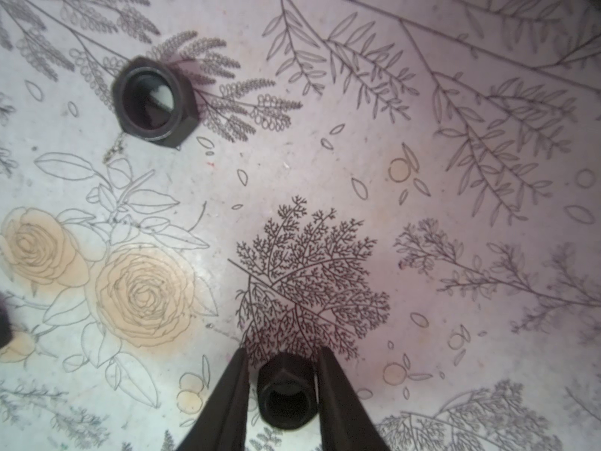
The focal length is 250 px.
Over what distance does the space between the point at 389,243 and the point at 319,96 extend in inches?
2.07

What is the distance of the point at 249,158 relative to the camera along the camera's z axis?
8.4 centimetres

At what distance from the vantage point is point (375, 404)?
10.4 centimetres

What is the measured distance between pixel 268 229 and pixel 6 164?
0.09 m

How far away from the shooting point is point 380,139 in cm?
8.5

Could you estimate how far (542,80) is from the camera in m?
0.09

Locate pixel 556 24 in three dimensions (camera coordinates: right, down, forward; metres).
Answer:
(0.078, -0.058, 0.082)

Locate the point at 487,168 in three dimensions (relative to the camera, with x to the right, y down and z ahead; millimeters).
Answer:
(62, -18, 89)

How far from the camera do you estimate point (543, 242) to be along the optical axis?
95mm

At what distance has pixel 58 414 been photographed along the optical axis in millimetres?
98

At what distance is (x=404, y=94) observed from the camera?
83 mm

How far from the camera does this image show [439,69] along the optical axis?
8.2cm

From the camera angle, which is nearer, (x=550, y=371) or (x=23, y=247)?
(x=23, y=247)

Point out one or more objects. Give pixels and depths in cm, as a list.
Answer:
- black hex nut [287,394]: 9.3 cm

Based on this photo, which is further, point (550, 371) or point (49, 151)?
point (550, 371)

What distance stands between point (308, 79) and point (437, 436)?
0.14 m

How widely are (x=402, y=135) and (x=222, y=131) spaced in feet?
0.19

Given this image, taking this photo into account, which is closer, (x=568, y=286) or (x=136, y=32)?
(x=136, y=32)
